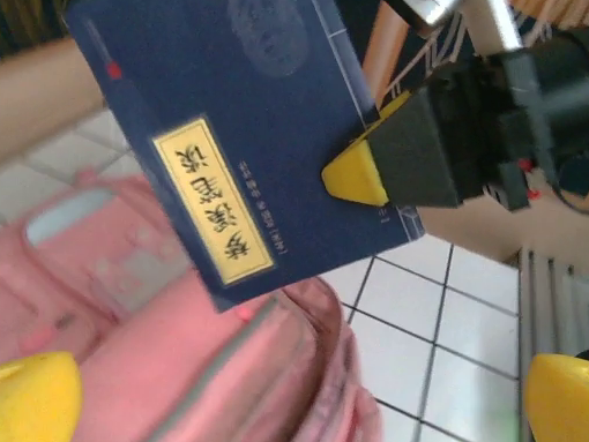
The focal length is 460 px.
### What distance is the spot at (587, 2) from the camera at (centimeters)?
About 47.9 cm

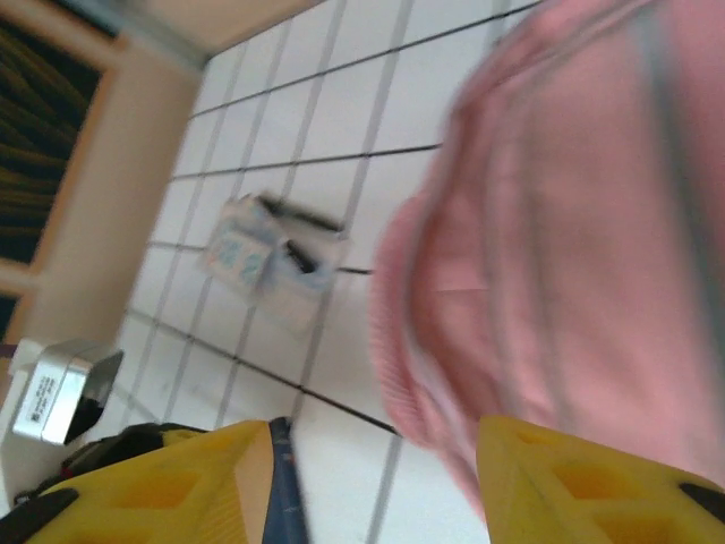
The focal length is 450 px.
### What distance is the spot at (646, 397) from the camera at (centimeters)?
About 15.5 cm

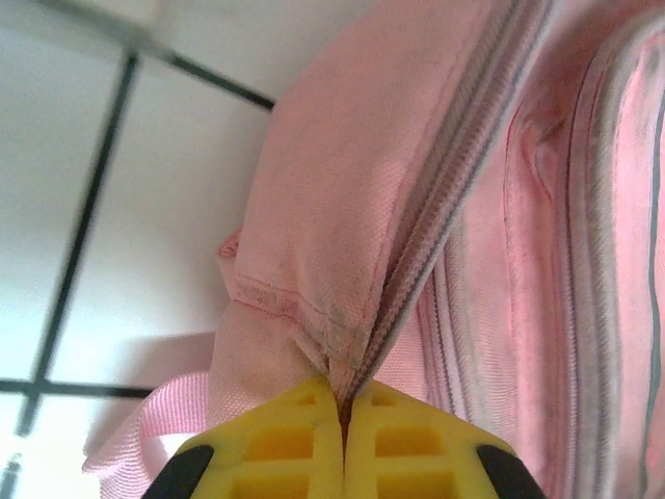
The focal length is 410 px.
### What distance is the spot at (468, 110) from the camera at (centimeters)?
About 8.0 cm

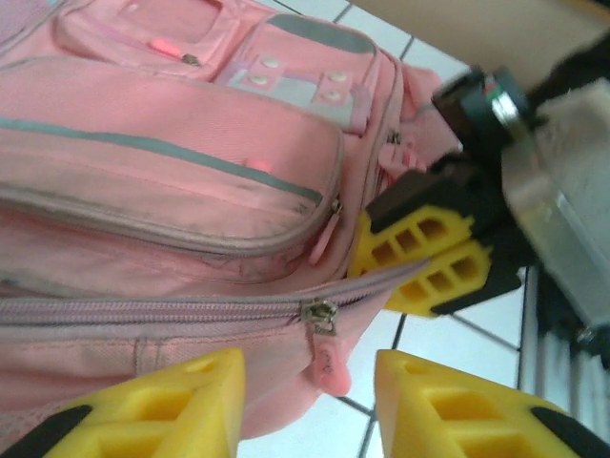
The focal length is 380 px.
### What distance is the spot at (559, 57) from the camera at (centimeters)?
About 52.9 cm

